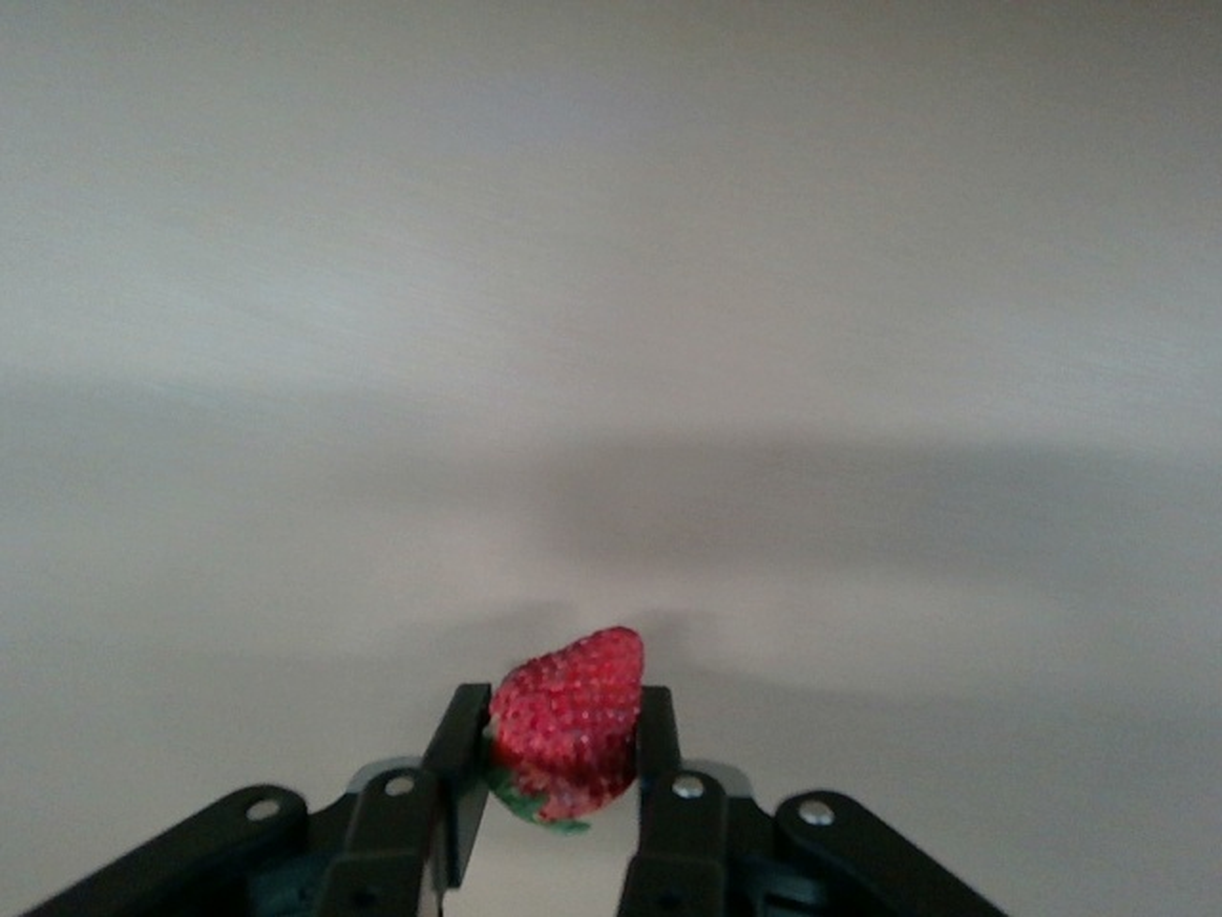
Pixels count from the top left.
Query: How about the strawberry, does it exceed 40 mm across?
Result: no
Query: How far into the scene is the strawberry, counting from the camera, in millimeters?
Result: 130
